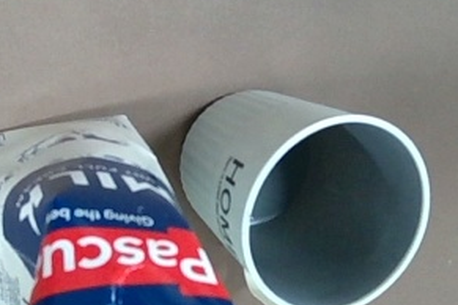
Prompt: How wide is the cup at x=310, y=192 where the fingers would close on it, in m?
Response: About 0.076 metres

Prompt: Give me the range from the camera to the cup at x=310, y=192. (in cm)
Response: About 31.8 centimetres

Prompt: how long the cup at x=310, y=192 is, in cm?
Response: About 11.4 centimetres

